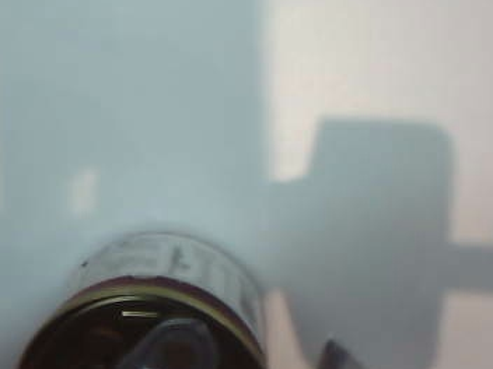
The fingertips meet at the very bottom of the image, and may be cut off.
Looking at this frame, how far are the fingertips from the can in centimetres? 2.8
